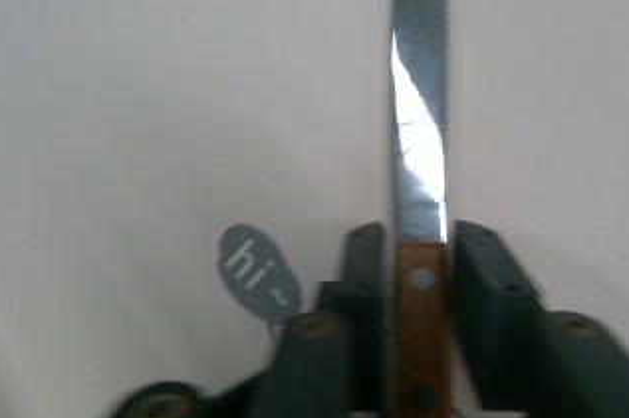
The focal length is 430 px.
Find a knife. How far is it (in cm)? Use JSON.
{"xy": [421, 403], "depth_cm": 8.6}
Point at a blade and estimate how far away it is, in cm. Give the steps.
Position in the image: (417, 40)
Edge pixels: (395, 118), (443, 118)
Apparent size = 443 - 395 = 48 px
Real size ~ 1.3 cm
Depth = focal length * real size / apparent size = 430 * 1.3 / 48 = 11.6 cm
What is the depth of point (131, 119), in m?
0.136
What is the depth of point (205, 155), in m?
0.130
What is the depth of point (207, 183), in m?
0.128
